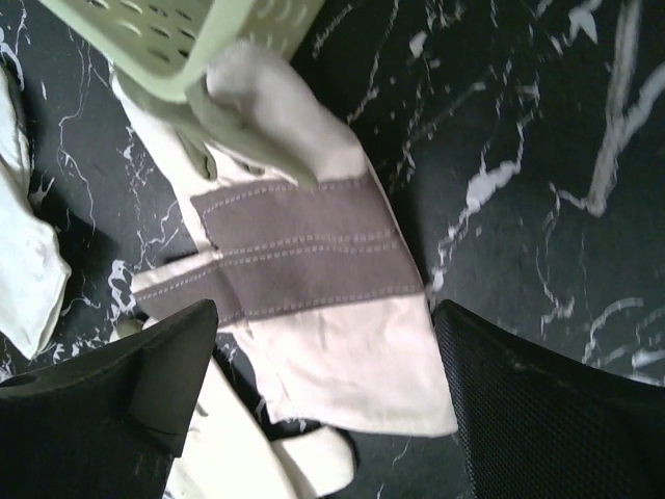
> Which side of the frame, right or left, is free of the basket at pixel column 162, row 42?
right
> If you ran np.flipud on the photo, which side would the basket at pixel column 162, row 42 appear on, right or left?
left
